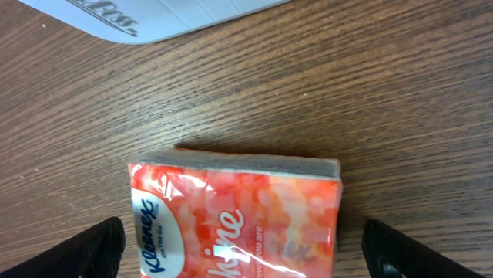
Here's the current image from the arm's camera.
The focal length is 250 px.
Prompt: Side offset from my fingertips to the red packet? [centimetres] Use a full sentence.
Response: Compared with the fingertips, the red packet sits off to the side by 0.3 centimeters to the left.

